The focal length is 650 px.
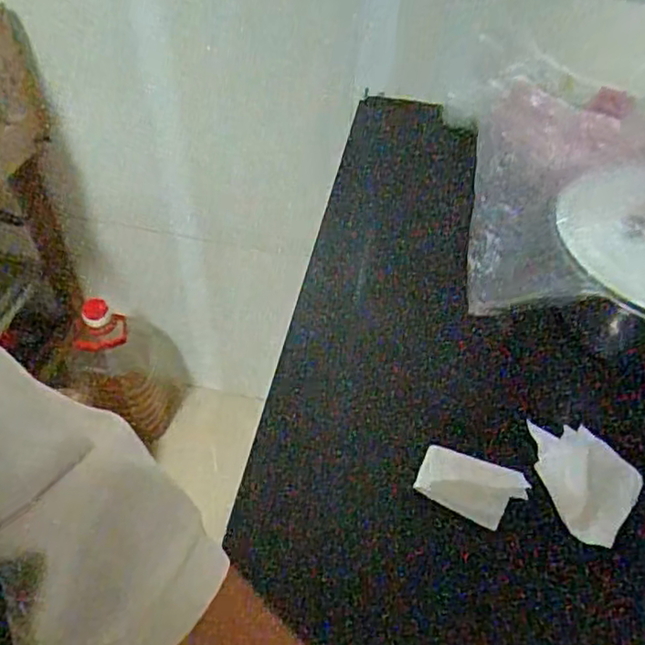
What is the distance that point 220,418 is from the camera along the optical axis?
1.513 meters

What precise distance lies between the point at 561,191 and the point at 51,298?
0.918 m

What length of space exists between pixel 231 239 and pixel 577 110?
66.4cm

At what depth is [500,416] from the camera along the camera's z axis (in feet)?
1.678

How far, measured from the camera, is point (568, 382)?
0.509 meters

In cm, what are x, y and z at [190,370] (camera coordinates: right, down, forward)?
(-29.7, 10.8, 145.4)

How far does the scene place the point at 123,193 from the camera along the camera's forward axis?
3.659ft

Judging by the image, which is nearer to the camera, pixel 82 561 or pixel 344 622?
pixel 82 561

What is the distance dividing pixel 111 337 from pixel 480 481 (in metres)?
0.845

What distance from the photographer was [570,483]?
481 millimetres

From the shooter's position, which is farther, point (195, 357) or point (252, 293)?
point (195, 357)

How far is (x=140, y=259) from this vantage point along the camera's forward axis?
1.243 meters

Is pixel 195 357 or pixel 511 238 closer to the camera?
pixel 511 238

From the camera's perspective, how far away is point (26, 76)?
0.906m

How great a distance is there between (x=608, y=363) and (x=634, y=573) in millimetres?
158

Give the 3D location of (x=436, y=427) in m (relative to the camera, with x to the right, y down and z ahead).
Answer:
(0.087, 0.080, 0.502)

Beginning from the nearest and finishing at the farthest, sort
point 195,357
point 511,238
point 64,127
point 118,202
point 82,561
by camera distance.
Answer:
point 82,561 → point 511,238 → point 64,127 → point 118,202 → point 195,357

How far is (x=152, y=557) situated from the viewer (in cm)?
31.0

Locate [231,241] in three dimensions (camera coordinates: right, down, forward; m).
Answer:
(-0.163, -0.144, 1.158)

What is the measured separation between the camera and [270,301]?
4.253 ft

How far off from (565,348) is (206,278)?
0.853 metres

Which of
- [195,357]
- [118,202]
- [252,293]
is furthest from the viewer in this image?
[195,357]

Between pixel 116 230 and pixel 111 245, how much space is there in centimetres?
4.5
